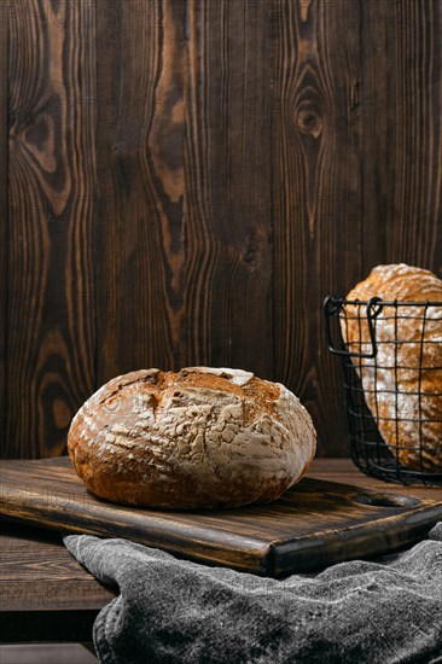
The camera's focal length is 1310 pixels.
Prompt: The length of the bread loaf at (191, 440) is what?
Response: ~8.3 inches.

Prompt: Let me know the depth of the bread loaf at (191, 440).
Response: ~43.2 inches.

